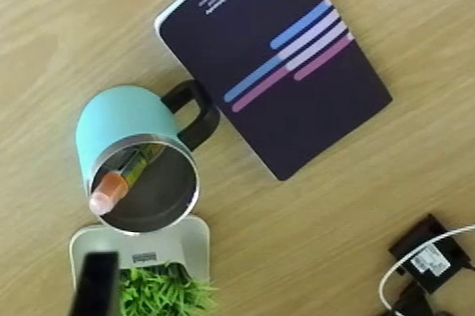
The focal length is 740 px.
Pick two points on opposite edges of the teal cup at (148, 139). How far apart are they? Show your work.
True size ≈ 12.4 cm
Opposite edges: (144, 88), (155, 229)
Size in the image = sqrt((155 - 144)^2 + (229 - 88)^2) = 141 px
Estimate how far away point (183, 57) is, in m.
0.638
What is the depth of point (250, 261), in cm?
78.8
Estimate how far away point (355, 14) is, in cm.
65.8
